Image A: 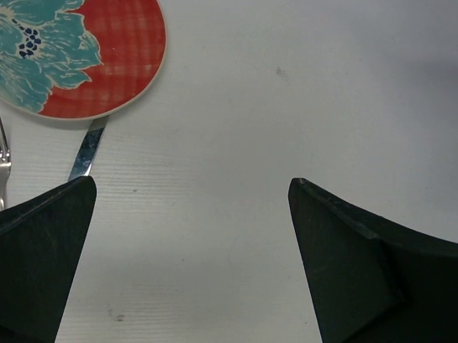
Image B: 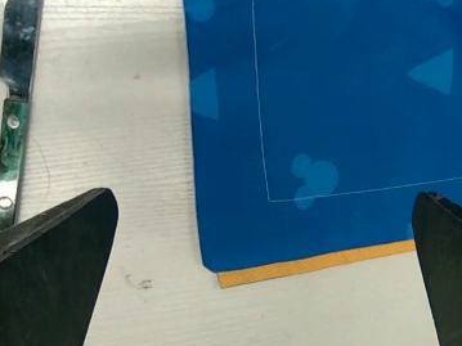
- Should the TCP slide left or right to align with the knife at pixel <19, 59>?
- left
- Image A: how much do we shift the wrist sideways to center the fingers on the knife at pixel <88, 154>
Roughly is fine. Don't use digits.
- left one hundred twenty-one millimetres
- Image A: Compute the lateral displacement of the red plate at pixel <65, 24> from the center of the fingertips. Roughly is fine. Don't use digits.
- left one hundred fifty-five millimetres
